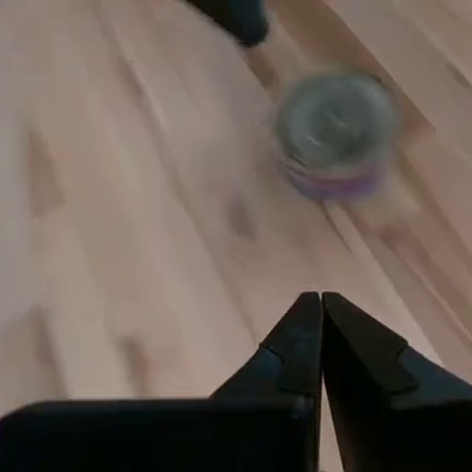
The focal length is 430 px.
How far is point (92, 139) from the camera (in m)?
0.355
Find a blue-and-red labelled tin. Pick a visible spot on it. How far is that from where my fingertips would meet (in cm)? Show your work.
Where the fingertips would meet: pixel (326, 308), depth: about 10.9 cm
Blue-and-red labelled tin: pixel (327, 175), depth: about 27.4 cm
Ahead = object depth - fingertip depth = 27.4 - 10.9 = 16.5 cm
Right of the fingertips: about 1.7 cm
Down from the fingertips: about -5.8 cm
Distance = sqrt(ahead^2 + right^2 + down^2) = sqrt(16.5^2 + 1.7^2 + (-5.8)^2) = 17.6 cm
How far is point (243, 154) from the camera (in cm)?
32.3
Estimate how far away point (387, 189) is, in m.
0.291
